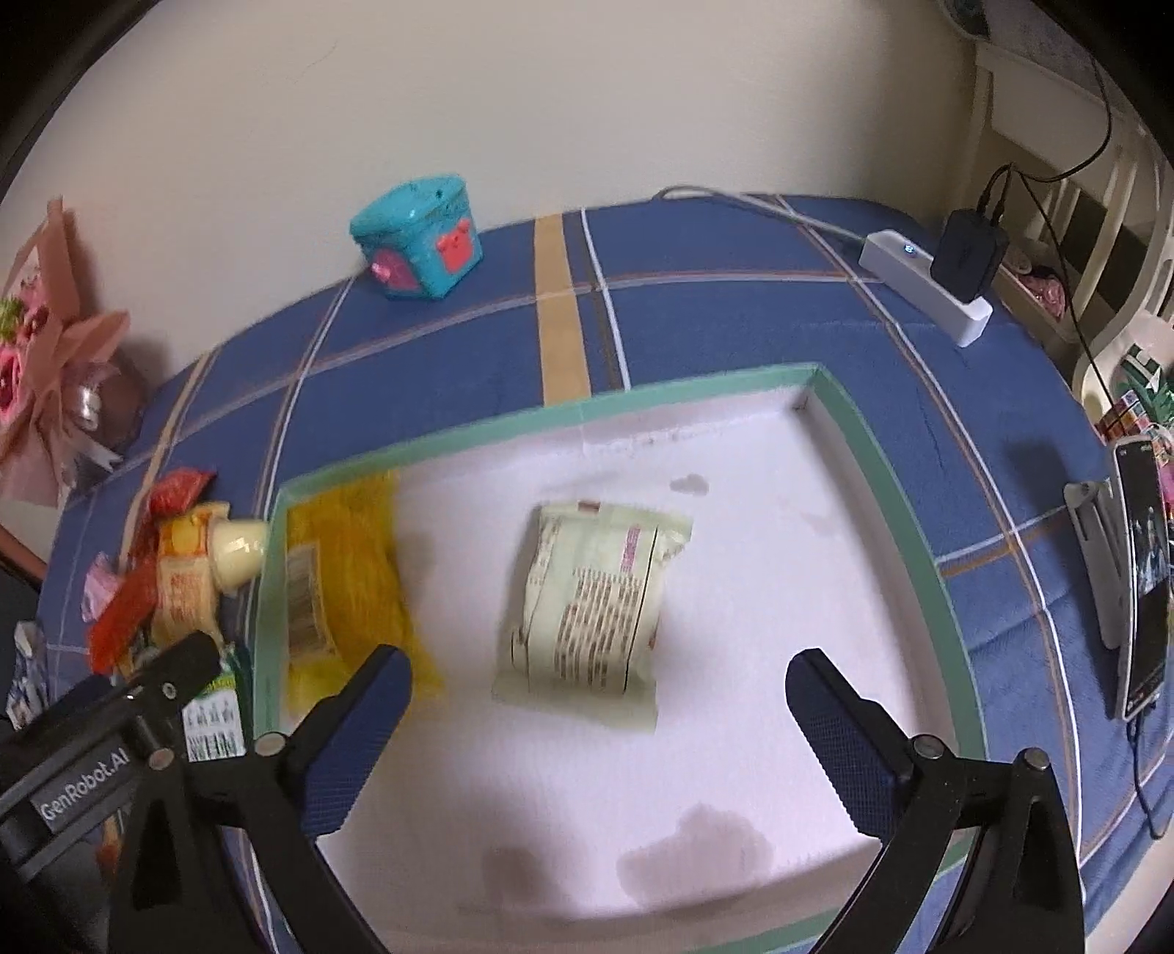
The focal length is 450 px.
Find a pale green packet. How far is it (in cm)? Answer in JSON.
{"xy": [595, 602], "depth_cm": 16.3}
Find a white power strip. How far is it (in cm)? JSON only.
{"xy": [929, 287], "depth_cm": 23.5}
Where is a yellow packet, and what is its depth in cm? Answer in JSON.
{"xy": [345, 580], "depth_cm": 15.7}
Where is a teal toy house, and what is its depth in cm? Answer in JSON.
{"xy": [419, 239], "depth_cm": 26.2}
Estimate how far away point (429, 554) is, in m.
0.203
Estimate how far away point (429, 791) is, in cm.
15.2
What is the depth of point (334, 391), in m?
0.272
